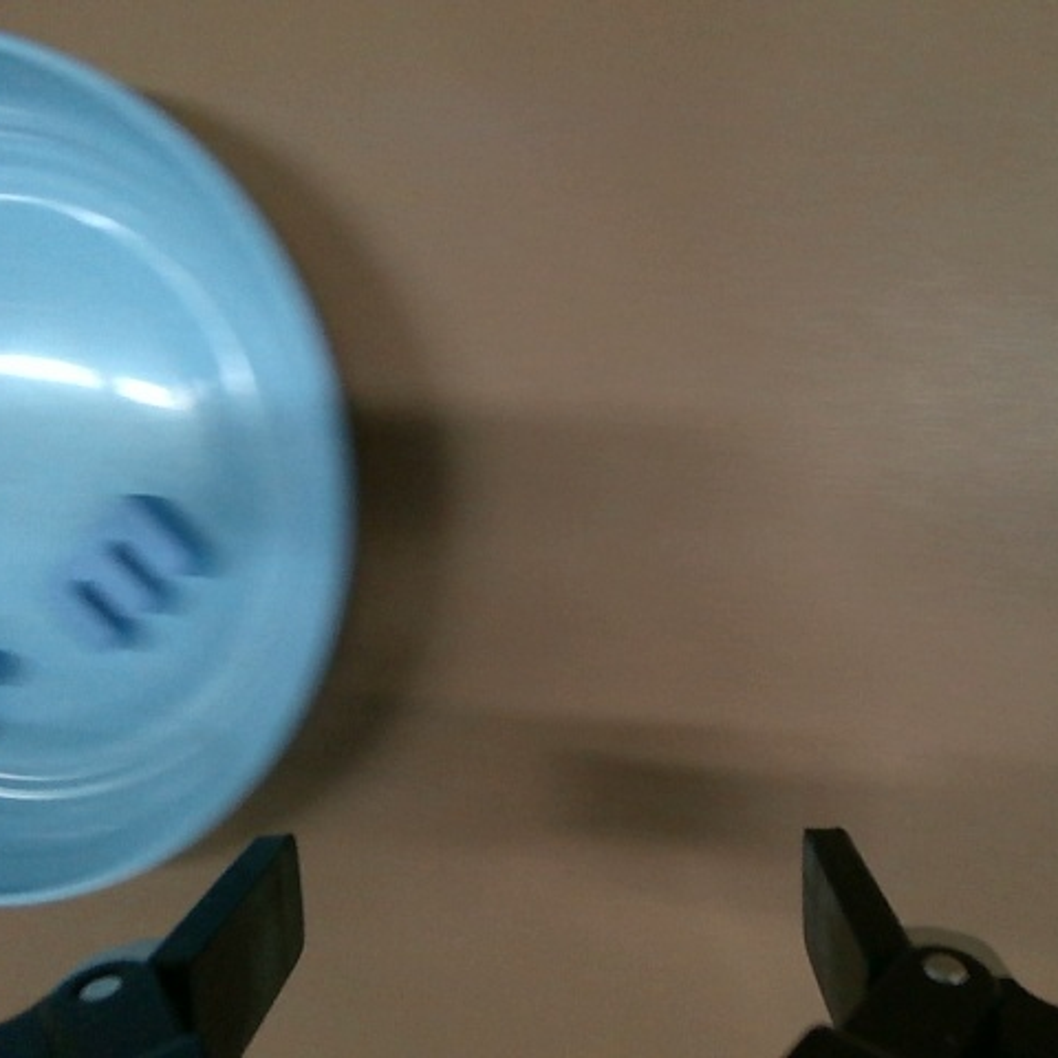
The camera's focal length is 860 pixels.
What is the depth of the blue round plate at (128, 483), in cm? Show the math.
Real span ≈ 17.8 cm
Edge pixels: (126, 91), (126, 876)
Span in pixels = 876 − 91 = 785 px
Depth = focal length × real span / span in pixels = 860 × 17.8 / 785 = 19.5 cm
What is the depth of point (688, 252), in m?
0.192
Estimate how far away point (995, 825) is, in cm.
19.4
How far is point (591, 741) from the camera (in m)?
0.203
